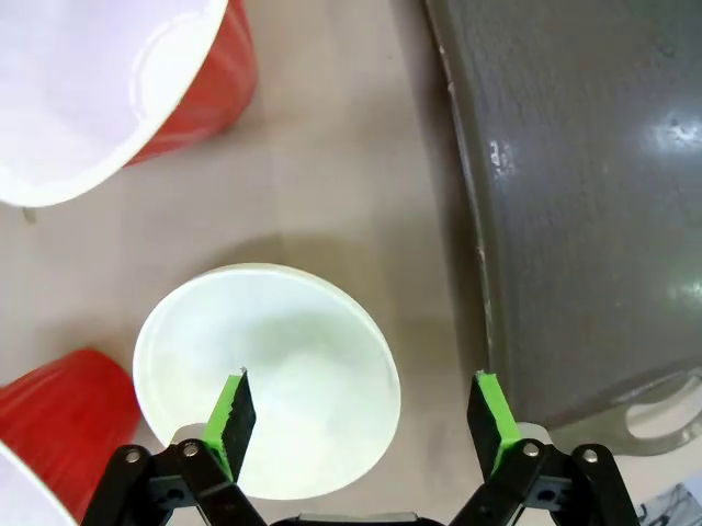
### Tell me the distance from the viewpoint to point (65,410). Reply in plain English.
As far as I can tell, point (65,410) is 143 mm from the camera.

### Depth check: is point (162,241) in front of point (393,389) from the camera's point of view? Answer yes or no.
no

### Tell me the distance between point (621,55) and point (660,345). Reply in plain English.
The distance of point (621,55) from point (660,345) is about 178 mm.

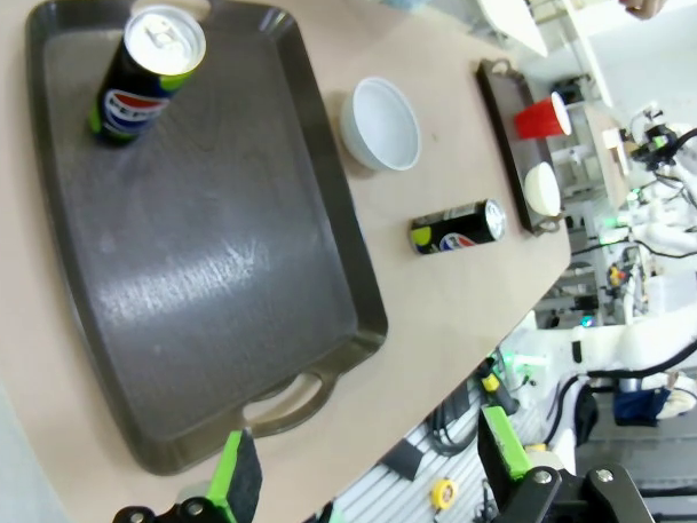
### Tell me the distance from the viewpoint to point (159,255). Reply in plain English.
As far as I can tell, point (159,255) is 298 mm from the camera.

### Depth check: is point (246,443) in front of point (436,427) from the camera's point of view? Answer yes or no.
yes

### Tell me the distance between point (472,369) and point (602,81). Reply in plain English.
The distance of point (472,369) from point (602,81) is about 3604 mm.

